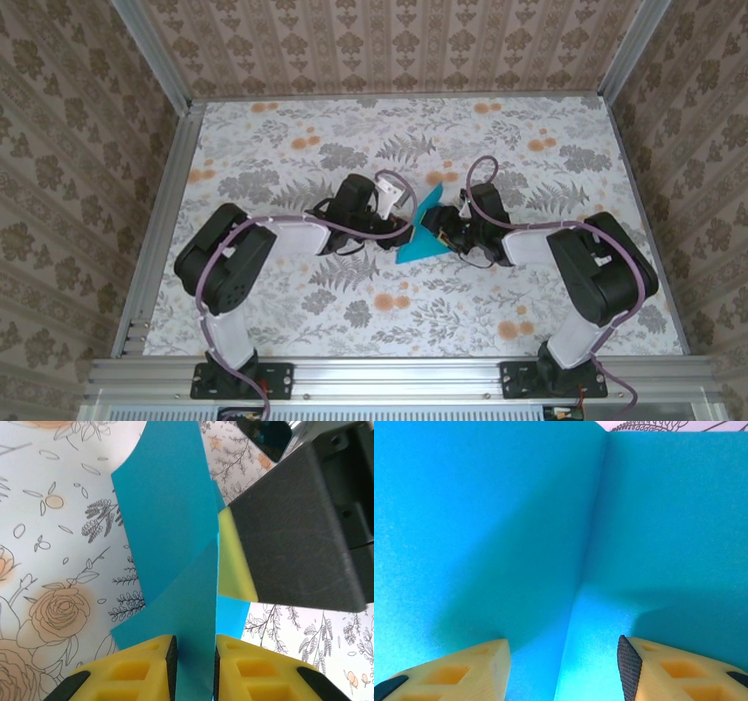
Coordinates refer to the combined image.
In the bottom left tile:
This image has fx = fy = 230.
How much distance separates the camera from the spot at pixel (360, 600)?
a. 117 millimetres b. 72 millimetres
b. 72 millimetres

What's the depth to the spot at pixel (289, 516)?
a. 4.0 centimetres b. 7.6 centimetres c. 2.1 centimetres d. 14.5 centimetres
b. 7.6 centimetres

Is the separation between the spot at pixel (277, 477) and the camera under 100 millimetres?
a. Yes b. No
a. Yes

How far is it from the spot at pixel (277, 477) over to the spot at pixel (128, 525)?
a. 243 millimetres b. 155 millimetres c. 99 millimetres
c. 99 millimetres

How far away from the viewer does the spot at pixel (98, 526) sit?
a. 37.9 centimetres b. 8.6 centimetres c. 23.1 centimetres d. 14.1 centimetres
d. 14.1 centimetres

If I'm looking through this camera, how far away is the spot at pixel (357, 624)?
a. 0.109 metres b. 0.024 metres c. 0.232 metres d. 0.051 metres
c. 0.232 metres

